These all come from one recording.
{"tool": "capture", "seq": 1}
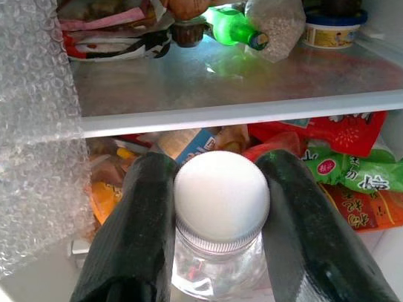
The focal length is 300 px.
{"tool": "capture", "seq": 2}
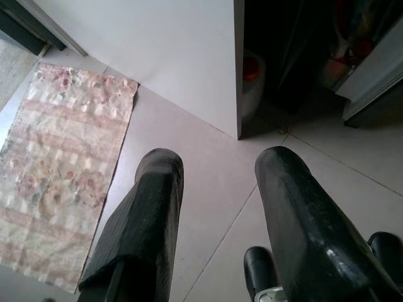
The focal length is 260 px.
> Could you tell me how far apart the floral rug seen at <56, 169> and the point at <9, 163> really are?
16.7 cm.
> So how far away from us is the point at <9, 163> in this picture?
78.7 cm.
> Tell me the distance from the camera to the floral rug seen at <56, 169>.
75.9 cm.
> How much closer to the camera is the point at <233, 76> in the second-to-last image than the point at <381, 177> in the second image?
16.7 cm.
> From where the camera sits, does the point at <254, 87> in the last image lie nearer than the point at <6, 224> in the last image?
Yes.
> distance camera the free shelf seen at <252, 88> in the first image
42.6 cm.
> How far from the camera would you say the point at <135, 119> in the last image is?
75.4 cm.
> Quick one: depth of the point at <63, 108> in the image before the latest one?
27.5 cm.
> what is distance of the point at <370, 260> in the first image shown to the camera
6.2 cm.
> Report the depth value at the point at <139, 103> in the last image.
76.2 cm.
